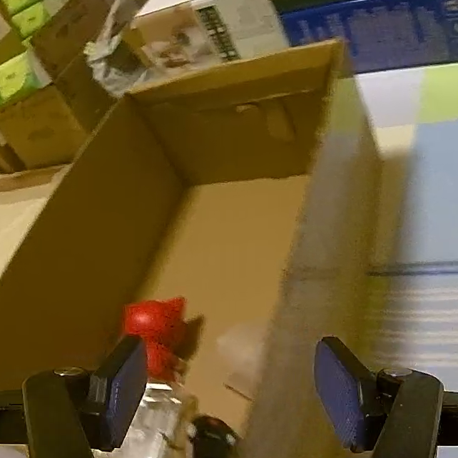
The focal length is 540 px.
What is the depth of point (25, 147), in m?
1.37
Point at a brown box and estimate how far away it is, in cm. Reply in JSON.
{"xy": [225, 188], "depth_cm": 52.6}
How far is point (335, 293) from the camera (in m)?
0.31
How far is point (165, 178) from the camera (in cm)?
51.7
